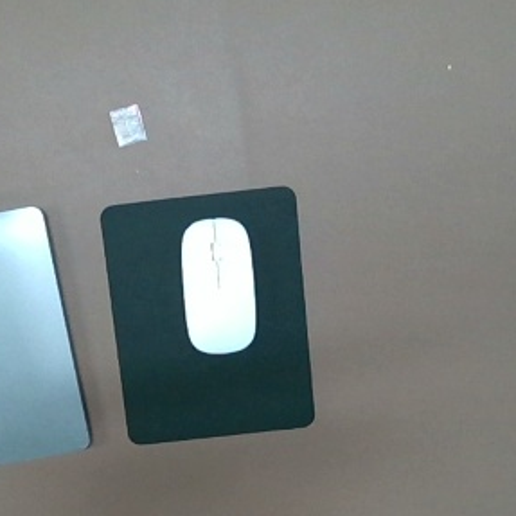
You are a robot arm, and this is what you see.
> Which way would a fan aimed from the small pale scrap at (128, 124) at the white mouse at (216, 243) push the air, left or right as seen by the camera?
right
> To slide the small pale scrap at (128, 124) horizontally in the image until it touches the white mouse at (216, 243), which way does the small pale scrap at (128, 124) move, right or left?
right
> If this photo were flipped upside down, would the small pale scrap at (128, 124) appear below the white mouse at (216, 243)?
yes
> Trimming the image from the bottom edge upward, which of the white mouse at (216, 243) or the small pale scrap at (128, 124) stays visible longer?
the small pale scrap
